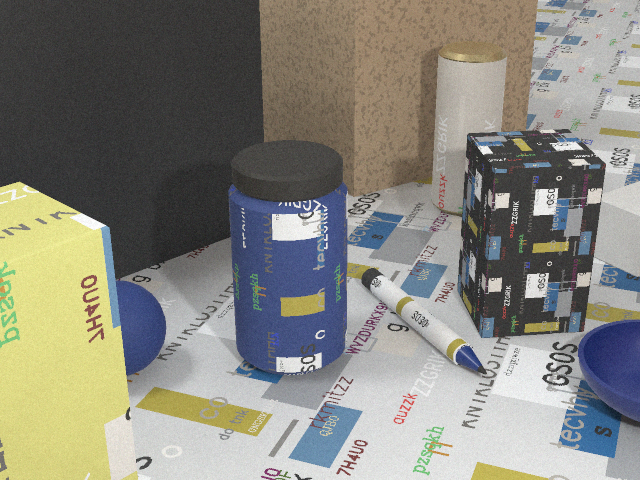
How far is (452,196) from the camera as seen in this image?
757 millimetres

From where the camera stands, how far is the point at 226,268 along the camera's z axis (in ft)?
2.25

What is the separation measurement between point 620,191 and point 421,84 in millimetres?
201

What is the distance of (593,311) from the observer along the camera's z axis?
2.048ft

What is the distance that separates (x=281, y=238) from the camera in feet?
1.68

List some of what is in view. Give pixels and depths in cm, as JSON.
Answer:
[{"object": "box", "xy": [528, 231], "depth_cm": 56.4}, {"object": "jar", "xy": [289, 255], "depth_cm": 51.7}]

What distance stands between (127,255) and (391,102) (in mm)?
265

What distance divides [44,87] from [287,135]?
0.33 meters

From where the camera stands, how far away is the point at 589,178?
55.3 centimetres

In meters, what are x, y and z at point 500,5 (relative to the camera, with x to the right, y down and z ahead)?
(0.158, -0.205, 0.817)

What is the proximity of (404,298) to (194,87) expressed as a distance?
0.697 ft

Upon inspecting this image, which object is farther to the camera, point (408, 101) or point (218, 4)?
point (408, 101)

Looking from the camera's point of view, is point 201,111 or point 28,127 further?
point 201,111

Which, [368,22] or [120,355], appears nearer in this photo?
[120,355]

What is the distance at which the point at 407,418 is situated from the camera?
20.41 inches

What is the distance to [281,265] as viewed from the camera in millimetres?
520

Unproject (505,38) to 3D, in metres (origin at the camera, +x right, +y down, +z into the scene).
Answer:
(0.166, -0.180, 0.835)

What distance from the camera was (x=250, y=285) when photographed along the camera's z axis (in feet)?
1.75
